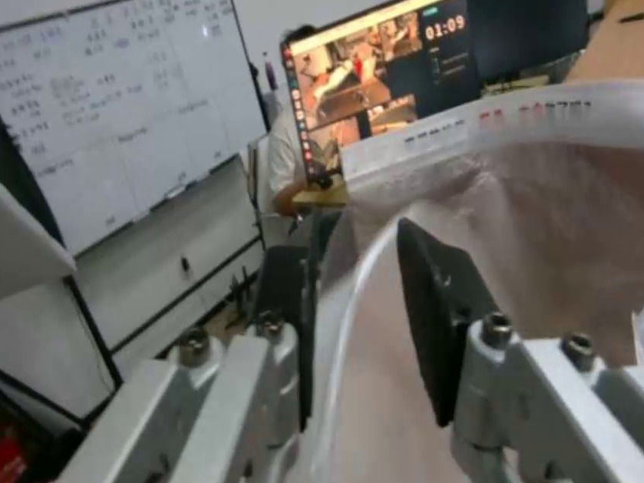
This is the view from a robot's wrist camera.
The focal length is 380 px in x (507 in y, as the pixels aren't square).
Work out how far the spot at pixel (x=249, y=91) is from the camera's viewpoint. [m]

around 3.065 meters

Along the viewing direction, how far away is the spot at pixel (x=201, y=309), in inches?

around 114.8 inches

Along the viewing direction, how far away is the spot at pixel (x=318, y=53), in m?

around 1.277 meters

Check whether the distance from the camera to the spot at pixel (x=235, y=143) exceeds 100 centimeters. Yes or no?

yes

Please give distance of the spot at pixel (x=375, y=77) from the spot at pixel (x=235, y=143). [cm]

around 189.7 centimeters

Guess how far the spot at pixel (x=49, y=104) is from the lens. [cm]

around 213.1 centimeters

